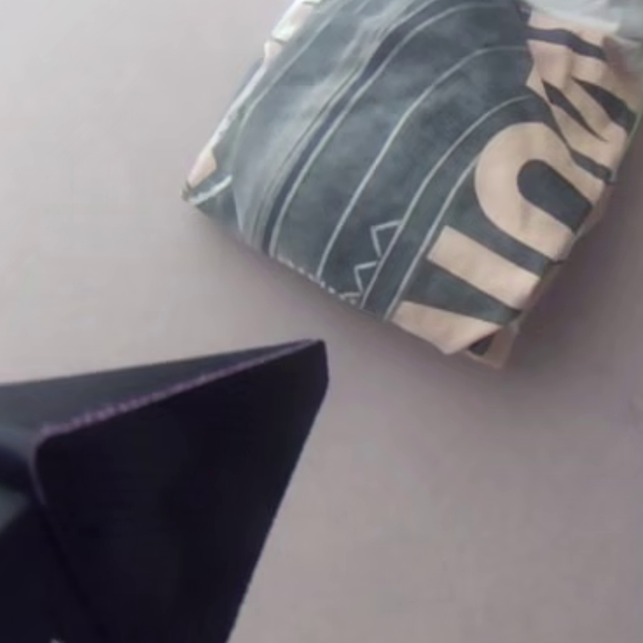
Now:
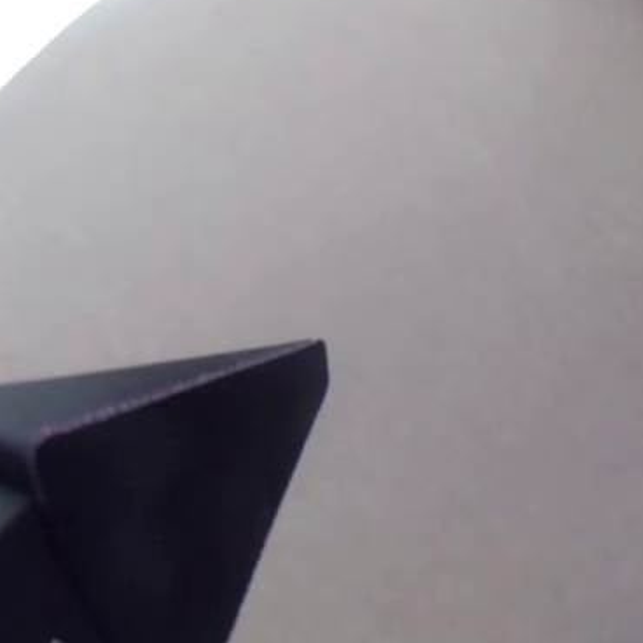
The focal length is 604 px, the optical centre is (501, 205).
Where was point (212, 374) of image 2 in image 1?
on the gripper
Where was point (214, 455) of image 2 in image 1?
on the gripper
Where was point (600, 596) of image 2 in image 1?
[577, 620]
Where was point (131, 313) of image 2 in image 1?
[30, 345]
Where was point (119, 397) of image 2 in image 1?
on the gripper
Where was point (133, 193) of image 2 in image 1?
[20, 204]
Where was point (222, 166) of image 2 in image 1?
[113, 164]
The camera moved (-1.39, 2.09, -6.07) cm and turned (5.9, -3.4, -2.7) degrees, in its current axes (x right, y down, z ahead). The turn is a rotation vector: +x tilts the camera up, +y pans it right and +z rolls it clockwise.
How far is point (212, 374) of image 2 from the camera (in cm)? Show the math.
In image 1: it moves with the camera, so can't triangulate
Estimated depth ≈ 7.2 cm
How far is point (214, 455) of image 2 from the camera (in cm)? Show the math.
In image 1: it moves with the camera, so can't triangulate
Estimated depth ≈ 7.0 cm
